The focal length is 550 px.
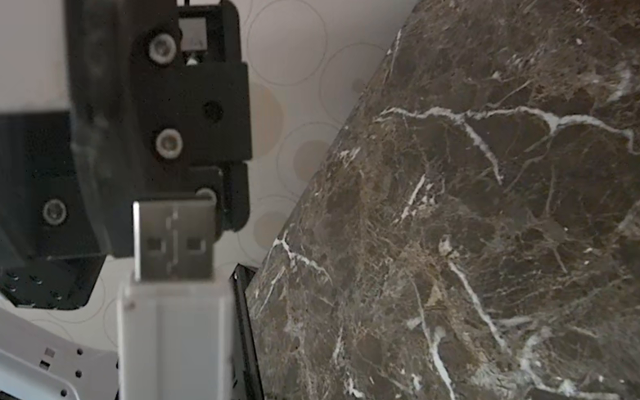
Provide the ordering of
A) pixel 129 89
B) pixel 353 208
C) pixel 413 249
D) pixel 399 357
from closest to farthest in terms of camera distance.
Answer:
1. pixel 129 89
2. pixel 399 357
3. pixel 413 249
4. pixel 353 208

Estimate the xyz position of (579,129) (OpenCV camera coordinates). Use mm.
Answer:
(145, -40, 374)

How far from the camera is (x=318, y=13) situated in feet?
2.33

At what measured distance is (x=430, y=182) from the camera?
19.04 inches

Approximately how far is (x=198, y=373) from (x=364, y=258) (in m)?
0.43

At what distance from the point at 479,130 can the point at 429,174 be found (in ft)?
0.17

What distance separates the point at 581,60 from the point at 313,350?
29.7 cm

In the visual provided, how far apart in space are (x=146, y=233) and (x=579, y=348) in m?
0.28

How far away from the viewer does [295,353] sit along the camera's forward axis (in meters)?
0.55

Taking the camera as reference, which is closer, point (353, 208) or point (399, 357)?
point (399, 357)

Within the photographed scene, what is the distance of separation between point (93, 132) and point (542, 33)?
1.418ft

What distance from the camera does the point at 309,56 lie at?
0.73 meters

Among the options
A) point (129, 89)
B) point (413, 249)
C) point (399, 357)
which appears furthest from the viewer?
point (413, 249)

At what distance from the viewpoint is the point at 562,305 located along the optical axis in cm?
32.9

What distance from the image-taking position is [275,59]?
2.357 feet

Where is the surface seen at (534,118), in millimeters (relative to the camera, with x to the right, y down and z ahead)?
(134, -52, 411)

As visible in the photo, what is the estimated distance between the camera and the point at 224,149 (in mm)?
149

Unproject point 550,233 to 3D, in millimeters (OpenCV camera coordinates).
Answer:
(123, 17, 359)

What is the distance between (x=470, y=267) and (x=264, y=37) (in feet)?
1.38

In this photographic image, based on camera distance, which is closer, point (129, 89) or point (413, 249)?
point (129, 89)

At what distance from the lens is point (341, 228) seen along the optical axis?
0.58m

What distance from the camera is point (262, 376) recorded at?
59.0 centimetres
